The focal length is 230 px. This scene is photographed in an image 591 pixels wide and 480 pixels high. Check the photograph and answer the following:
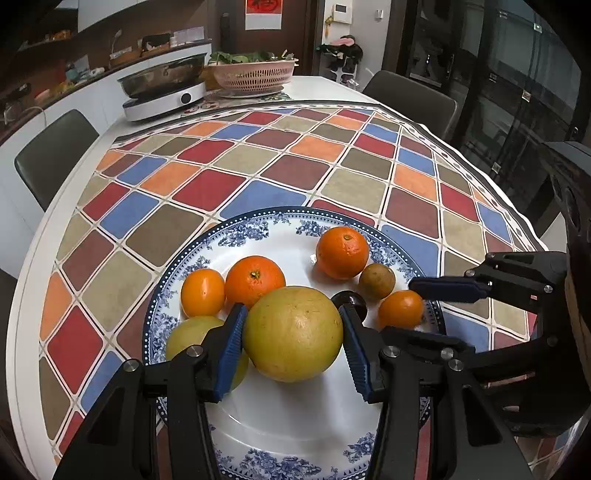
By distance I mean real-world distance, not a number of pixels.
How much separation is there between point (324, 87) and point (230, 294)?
2.578 ft

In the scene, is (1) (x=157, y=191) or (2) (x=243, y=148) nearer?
(1) (x=157, y=191)

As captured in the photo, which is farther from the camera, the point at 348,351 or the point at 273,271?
the point at 273,271

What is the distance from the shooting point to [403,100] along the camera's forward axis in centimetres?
53.5

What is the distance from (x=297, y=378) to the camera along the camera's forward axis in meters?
0.088

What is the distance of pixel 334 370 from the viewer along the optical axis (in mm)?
131

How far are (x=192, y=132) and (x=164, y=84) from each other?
22.1cm

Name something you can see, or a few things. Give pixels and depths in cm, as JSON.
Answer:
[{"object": "big yellow fruit", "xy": [294, 334], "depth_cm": 8.7}, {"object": "blue-patterned plate", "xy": [296, 218], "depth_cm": 19.9}]

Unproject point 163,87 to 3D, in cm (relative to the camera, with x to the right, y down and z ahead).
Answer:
(-31.8, -40.2, 38.2)

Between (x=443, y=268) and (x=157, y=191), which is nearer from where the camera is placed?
(x=443, y=268)

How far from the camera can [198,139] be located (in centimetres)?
33.1

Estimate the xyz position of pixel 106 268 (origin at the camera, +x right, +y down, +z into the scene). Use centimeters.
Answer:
(-18.5, 1.7, 16.9)

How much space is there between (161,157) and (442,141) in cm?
59.0

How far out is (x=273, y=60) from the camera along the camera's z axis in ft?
1.615

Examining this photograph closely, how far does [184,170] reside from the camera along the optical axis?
0.877 feet

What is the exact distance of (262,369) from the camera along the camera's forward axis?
8.9cm

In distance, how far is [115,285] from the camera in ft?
0.525

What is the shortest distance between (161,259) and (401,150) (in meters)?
0.393
